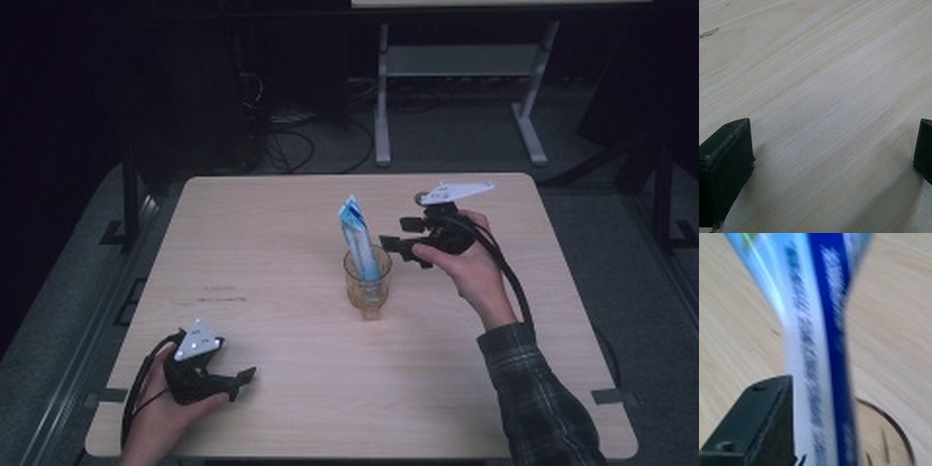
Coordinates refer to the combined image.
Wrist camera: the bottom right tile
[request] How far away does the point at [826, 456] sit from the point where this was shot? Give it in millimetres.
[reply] About 142 mm from the camera.
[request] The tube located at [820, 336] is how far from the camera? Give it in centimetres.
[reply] It's 12.6 cm away.
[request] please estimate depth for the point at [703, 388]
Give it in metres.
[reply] It's 0.344 m away.
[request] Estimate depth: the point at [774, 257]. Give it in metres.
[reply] The camera is 0.125 m from the point at [774, 257].
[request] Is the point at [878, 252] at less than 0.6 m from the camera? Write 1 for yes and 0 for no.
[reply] 1
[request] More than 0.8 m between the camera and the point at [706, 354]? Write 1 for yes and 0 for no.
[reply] 0
